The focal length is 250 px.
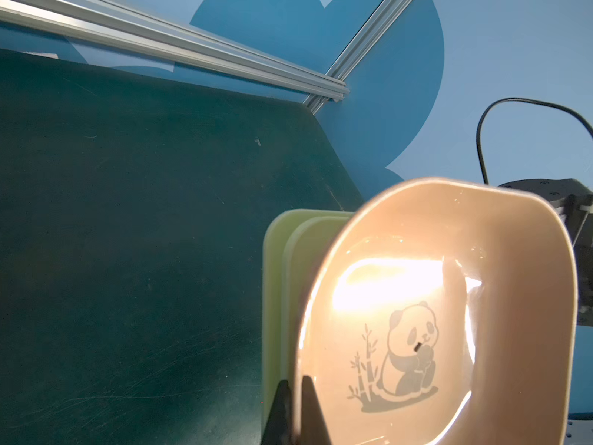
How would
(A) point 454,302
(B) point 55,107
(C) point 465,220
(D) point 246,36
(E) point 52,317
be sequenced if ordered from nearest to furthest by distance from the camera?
(C) point 465,220, (A) point 454,302, (E) point 52,317, (B) point 55,107, (D) point 246,36

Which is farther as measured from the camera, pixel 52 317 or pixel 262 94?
pixel 262 94

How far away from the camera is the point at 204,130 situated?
380 millimetres

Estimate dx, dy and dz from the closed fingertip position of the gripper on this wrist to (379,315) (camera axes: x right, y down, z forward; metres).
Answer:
(0.047, -0.007, 0.047)

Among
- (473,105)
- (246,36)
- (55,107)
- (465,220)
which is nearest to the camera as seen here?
(465,220)

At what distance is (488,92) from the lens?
503 mm

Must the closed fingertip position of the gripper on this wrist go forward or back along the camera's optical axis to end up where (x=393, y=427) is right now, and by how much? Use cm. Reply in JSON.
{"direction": "forward", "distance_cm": 4.5}

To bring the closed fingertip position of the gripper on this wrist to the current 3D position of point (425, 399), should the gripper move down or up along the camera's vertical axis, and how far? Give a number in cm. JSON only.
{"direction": "down", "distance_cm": 4.4}

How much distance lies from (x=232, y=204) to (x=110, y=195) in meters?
0.139

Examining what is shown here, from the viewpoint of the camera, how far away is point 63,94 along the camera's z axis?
27.0 centimetres

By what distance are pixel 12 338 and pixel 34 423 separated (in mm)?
56

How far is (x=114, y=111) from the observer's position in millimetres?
300

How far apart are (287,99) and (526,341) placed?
585mm

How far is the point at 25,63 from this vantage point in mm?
259

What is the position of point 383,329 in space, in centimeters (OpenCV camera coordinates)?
(5.0, 5.7, 13.9)

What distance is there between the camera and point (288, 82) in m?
0.493

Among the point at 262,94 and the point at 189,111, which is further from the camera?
the point at 262,94

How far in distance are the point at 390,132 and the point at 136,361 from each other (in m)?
0.629

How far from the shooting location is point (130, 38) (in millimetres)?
287

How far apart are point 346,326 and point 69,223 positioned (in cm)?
25.1

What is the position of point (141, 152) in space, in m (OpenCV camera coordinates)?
(-0.182, -0.076, 0.297)

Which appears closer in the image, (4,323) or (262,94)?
(4,323)

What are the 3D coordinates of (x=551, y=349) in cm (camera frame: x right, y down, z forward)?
(13.9, 6.4, 13.2)

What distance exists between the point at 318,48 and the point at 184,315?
0.539 meters

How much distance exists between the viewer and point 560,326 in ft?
0.427

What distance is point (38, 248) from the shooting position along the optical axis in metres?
0.199

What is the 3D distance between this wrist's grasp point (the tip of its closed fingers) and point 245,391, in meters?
0.201
